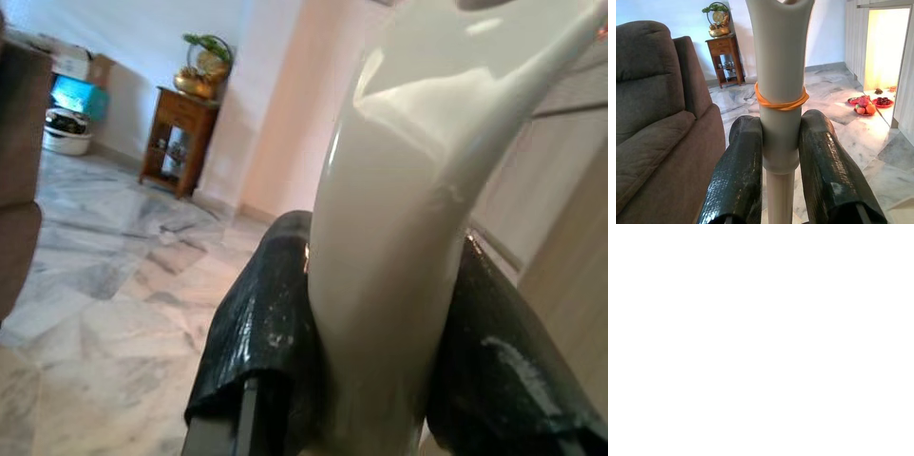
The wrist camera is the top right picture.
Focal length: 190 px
Measured from the camera, the closer of the surface at [792, 166] and the surface at [632, 129] is the surface at [792, 166].
The direct distance between the surface at [898, 96] and the surface at [792, 166] works out to 1401 millimetres.
The photo places the surface at [898, 96] at a depth of 1221 millimetres.
The 3D distance between the surface at [671, 115] and the surface at [648, 48] comes to 293 millimetres.
From where the picture was taken, the surface at [772, 200] is about 121 millimetres away.
Judging by eye, the surface at [648, 48] is 781 millimetres from the camera.
The depth of the surface at [671, 115] is 822 millimetres.
